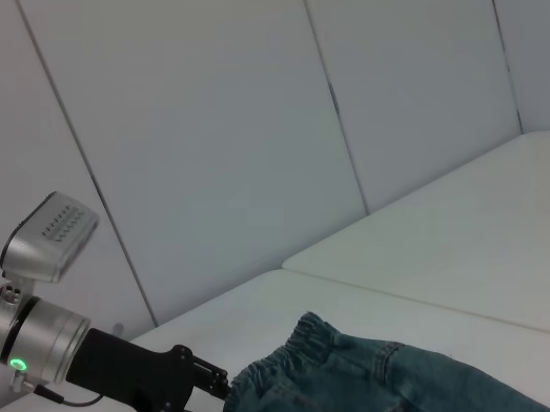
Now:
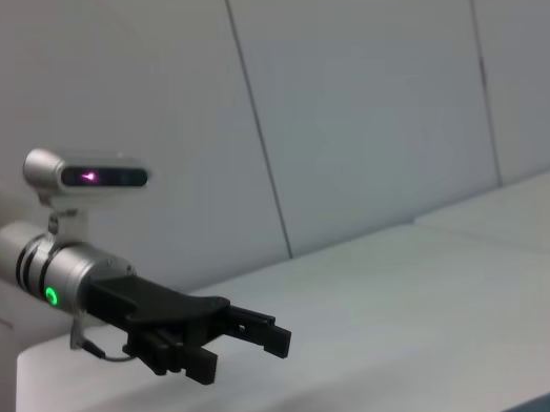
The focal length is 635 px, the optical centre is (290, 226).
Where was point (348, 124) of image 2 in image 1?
[198, 173]
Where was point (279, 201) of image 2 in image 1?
[132, 267]
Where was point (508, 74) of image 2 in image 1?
[359, 98]
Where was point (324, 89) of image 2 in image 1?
[165, 140]
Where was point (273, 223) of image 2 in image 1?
[130, 292]
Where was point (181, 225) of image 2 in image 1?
hidden
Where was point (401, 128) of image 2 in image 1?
[256, 169]
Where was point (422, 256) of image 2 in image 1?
[288, 313]
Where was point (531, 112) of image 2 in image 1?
[388, 134]
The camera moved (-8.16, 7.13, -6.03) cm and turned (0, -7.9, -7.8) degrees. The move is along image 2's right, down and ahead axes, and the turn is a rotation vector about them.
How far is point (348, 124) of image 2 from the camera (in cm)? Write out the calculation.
Same point in image 1: (198, 173)
Lens distortion: small
Without the rotation = (198, 173) rotated by (0, 7.9, 7.8) degrees = (294, 168)
Disparity in x = 294 - 348 = -54 px
Pixels from centre = 294 - 290 = 4 px
Depth = (focal length × move right - pixels from centre × move ahead) / disparity = (635 × (-8.16) - 4 × (-6.03)) / (-54) = (-5181.6 - (-24.12)) / (-54) = -5157.48 / (-54) = 95.5 cm
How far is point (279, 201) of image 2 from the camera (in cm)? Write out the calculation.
Same point in image 1: (132, 267)
Lens distortion: small
Without the rotation = (132, 267) rotated by (0, 7.9, 7.8) degrees = (218, 251)
Disparity in x = 218 - 279 = -61 px
Pixels from centre = 218 - 290 = -72 px
Depth = (focal length × move right - pixels from centre × move ahead) / disparity = (635 × (-8.16) - (-72) × (-6.03)) / (-61) = (-5181.6 - 434.16) / (-61) = -5615.76 / (-61) = 92.1 cm
